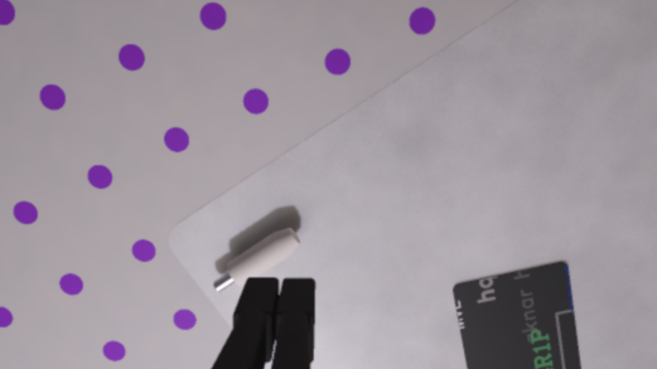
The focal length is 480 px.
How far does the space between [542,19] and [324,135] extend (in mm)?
102

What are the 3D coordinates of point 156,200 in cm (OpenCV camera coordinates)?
(-7.6, 0.7, 21.4)

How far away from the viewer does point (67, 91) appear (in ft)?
0.66

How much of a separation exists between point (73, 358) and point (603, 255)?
254 millimetres

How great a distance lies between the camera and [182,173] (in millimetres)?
211

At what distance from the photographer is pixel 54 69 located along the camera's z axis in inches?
7.83

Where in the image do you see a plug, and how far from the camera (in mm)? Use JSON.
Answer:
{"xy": [259, 258], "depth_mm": 209}

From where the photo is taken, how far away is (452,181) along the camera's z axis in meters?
0.21

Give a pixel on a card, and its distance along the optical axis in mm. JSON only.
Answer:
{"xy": [521, 334], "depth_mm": 234}

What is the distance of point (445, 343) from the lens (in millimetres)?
235

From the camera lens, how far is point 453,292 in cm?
22.8

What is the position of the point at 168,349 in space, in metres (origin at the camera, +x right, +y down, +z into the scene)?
(-0.077, 0.079, 0.233)

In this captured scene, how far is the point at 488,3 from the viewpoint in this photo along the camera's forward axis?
0.647 ft

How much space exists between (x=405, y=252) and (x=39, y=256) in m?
0.17

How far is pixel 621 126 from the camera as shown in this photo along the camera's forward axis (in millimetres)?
211

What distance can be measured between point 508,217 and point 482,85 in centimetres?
6.1
